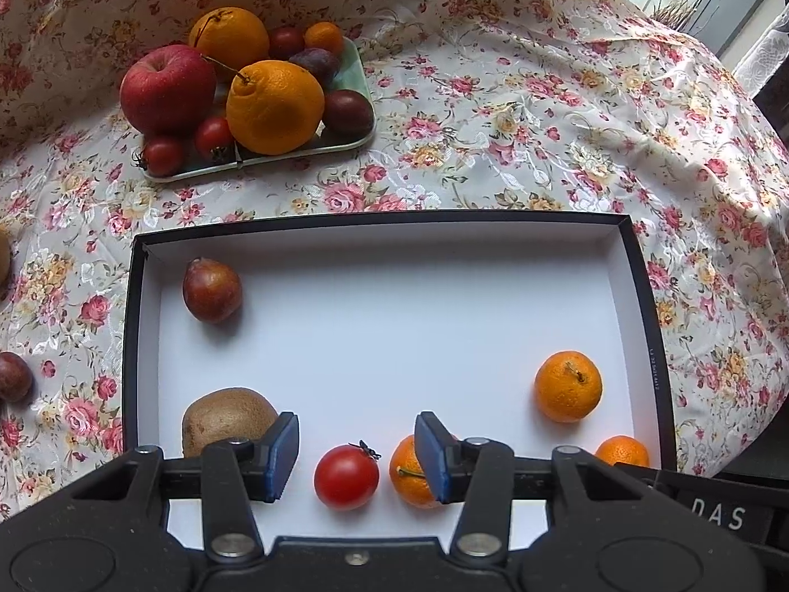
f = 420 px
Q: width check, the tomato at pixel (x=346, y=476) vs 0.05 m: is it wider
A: no
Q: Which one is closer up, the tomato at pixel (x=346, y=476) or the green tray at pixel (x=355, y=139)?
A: tomato
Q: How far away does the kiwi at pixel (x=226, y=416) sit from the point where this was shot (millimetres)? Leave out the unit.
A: 205
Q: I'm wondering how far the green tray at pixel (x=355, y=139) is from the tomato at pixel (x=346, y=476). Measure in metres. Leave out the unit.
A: 0.238
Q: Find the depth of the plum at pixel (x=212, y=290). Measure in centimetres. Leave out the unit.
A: 23.3
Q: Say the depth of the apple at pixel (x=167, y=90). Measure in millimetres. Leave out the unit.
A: 239
